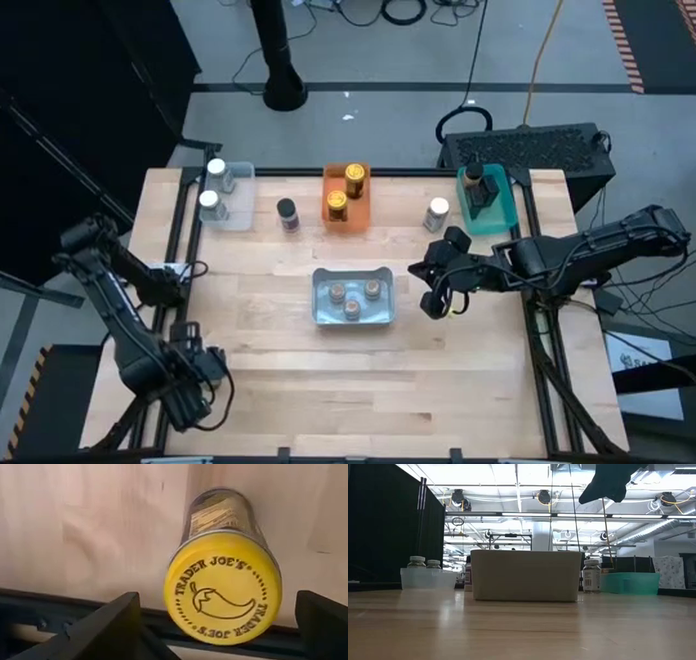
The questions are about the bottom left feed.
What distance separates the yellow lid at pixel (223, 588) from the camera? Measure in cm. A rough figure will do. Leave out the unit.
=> 12
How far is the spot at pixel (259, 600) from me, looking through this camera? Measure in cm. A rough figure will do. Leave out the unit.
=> 12
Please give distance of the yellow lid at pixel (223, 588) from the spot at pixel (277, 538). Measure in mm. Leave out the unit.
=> 117
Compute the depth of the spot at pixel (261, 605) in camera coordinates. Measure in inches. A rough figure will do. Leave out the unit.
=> 5
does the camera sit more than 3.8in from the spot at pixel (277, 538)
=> yep
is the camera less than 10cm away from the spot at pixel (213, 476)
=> nope
